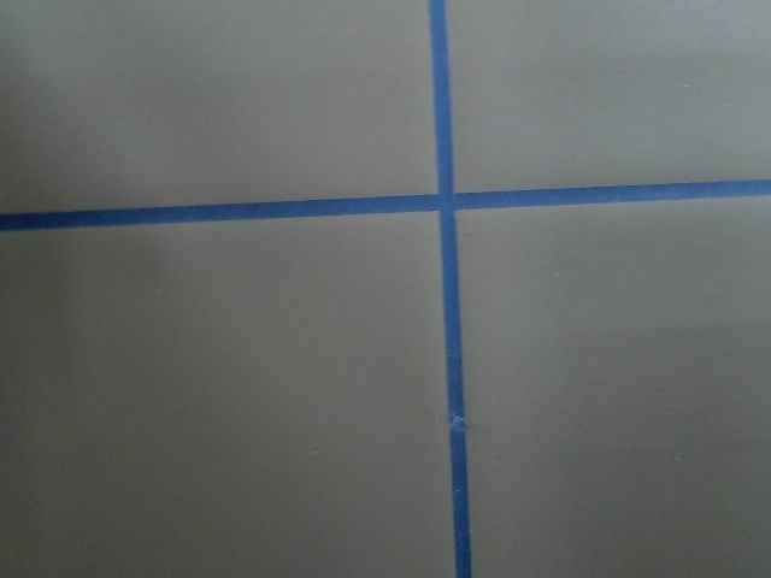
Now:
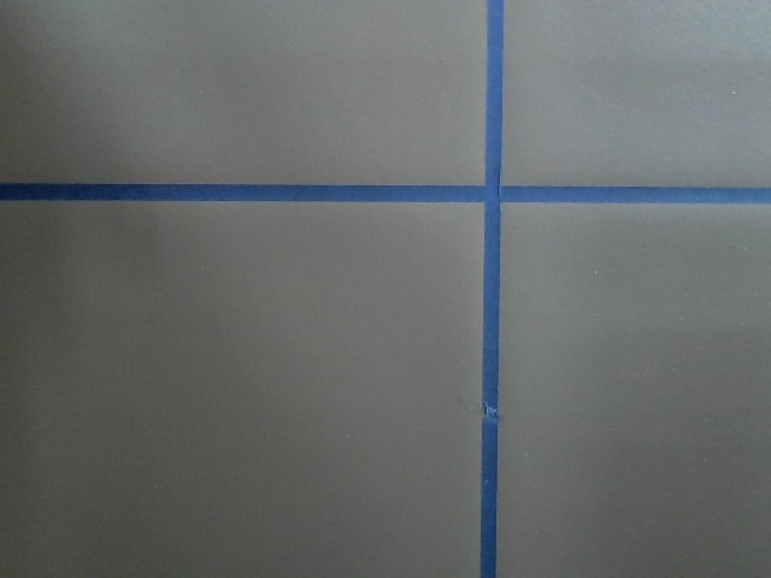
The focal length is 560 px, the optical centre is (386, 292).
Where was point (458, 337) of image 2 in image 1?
[420, 348]
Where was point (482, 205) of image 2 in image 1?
[436, 213]
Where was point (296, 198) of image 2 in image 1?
[249, 216]
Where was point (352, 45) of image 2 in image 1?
[296, 60]
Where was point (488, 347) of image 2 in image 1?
[451, 356]
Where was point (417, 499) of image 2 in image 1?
[388, 512]
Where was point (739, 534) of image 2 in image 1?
[716, 531]
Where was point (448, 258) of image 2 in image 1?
[406, 269]
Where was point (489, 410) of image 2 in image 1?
[456, 419]
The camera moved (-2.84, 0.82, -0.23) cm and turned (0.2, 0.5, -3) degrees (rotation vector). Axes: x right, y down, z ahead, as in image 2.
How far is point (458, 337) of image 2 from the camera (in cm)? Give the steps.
Same point in image 1: (420, 348)
Lens distortion: small
Without the rotation = (420, 348) rotated by (-0.2, -0.5, 3) degrees = (412, 352)
Shift in x = 412 - 458 = -46 px
Pixels from centre = 412 - 386 = 26 px
Depth = (focal length * move right - pixels from centre * move ahead) / shift = (560 * (-2.84) - 26 * (-0.23)) / (-46) = (-1590.4 - (-5.98)) / (-46) = -1584.42 / (-46) = 34.4 cm
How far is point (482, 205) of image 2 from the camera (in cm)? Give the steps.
Same point in image 1: (436, 213)
Lens distortion: small
Without the rotation = (436, 213) rotated by (-0.2, -0.5, 3) degrees = (435, 218)
Shift in x = 435 - 482 = -47 px
Pixels from centre = 435 - 386 = 49 px
Depth = (focal length * move right - pixels from centre * move ahead) / shift = (560 * (-2.84) - 49 * (-0.23)) / (-47) = (-1590.4 - (-11.27)) / (-47) = -1579.13 / (-47) = 33.6 cm
